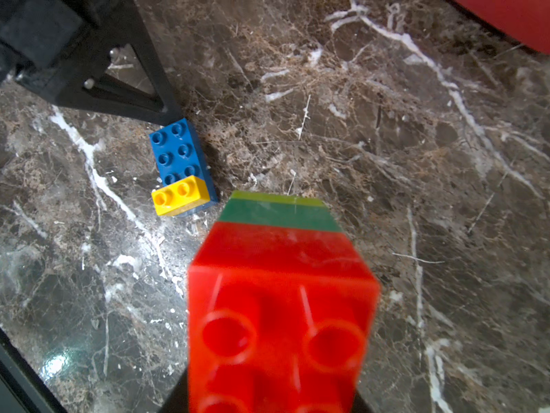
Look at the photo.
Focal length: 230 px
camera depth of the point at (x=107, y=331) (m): 0.19
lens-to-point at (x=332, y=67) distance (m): 0.19
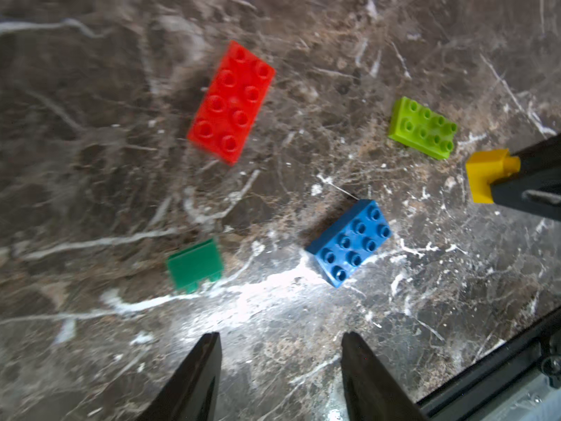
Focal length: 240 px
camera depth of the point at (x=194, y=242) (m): 0.16
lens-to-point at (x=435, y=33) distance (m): 0.22
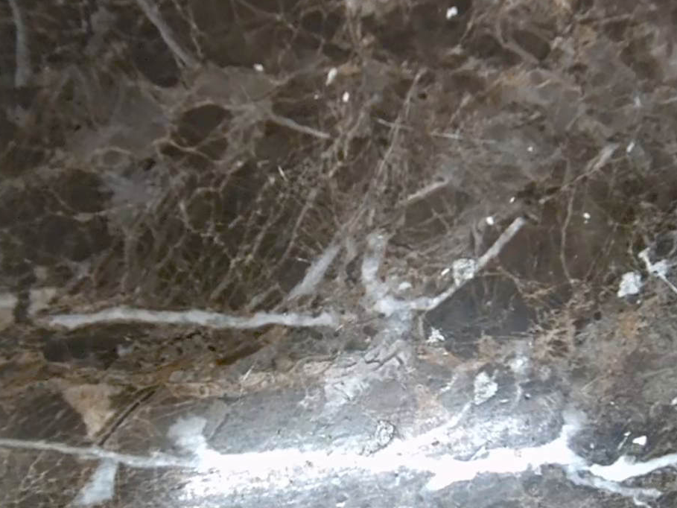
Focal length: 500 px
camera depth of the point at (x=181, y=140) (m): 0.14
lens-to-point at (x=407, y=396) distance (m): 0.16
